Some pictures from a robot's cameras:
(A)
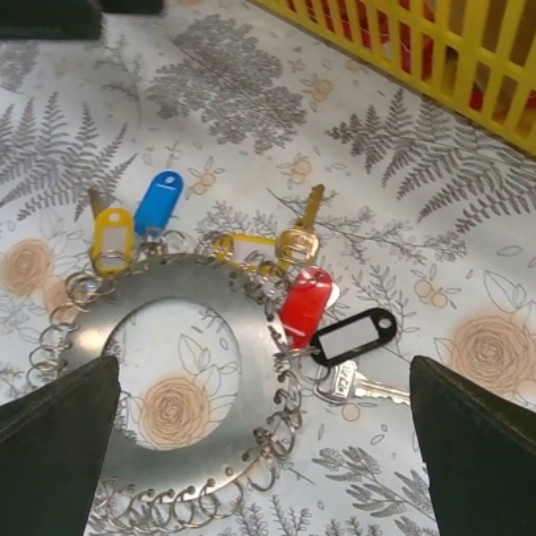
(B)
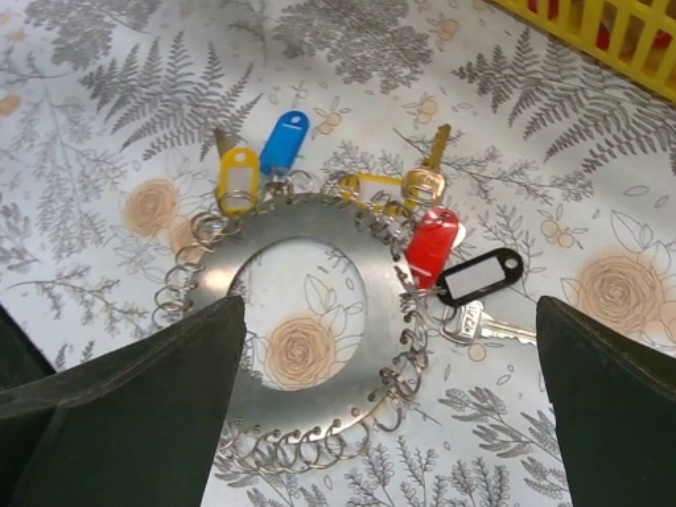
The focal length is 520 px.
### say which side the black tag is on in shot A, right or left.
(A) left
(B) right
B

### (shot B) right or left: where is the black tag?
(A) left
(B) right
B

